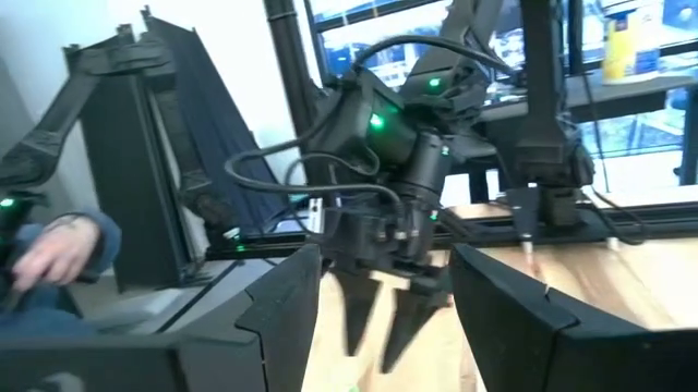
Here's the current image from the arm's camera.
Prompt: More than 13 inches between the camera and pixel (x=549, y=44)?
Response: yep

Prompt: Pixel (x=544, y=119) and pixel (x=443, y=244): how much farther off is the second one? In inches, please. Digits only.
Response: 4

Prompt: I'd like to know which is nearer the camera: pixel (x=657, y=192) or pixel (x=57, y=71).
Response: pixel (x=657, y=192)

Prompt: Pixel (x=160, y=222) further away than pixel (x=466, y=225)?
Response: yep

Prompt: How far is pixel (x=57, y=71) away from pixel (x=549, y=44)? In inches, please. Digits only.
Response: 126

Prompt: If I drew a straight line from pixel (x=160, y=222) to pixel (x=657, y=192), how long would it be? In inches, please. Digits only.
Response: 103

